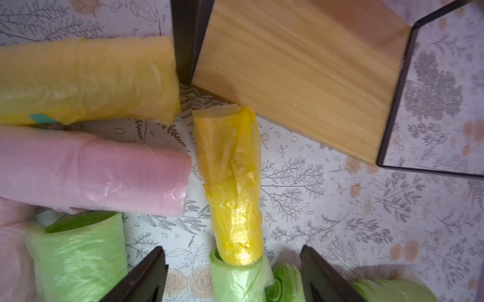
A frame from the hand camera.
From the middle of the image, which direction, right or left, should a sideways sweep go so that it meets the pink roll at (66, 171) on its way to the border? left
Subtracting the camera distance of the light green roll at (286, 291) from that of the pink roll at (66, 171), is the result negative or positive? negative
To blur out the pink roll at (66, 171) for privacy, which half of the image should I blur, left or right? left
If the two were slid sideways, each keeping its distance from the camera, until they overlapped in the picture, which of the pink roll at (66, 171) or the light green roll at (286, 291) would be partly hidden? the light green roll
